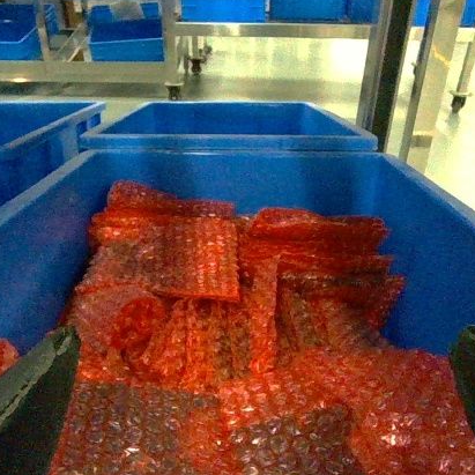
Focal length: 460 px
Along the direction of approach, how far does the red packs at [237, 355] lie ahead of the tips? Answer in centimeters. 15.7
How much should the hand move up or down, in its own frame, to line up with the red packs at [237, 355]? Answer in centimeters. down 15.9
